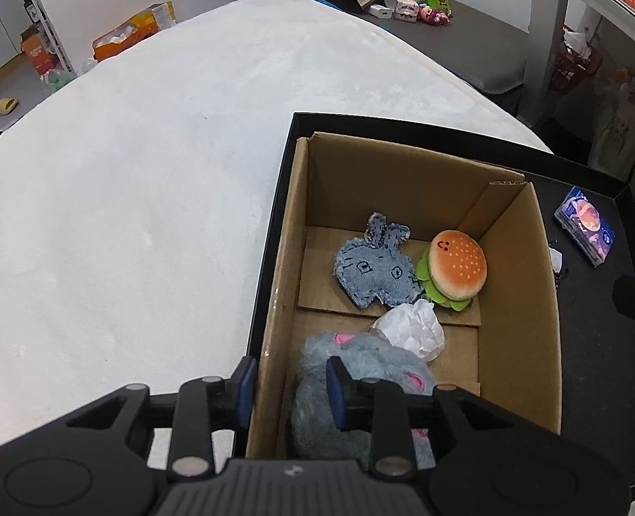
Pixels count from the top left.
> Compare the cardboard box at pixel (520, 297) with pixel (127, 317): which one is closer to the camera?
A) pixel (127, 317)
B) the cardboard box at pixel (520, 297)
B
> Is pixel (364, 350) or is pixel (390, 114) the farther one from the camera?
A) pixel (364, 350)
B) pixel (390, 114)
B
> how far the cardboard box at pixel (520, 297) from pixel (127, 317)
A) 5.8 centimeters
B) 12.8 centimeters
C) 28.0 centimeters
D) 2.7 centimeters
C
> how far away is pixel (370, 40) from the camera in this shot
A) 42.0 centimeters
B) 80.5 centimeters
A
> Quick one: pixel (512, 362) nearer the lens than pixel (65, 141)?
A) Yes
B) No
A
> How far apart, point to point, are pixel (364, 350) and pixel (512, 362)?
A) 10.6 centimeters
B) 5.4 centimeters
A
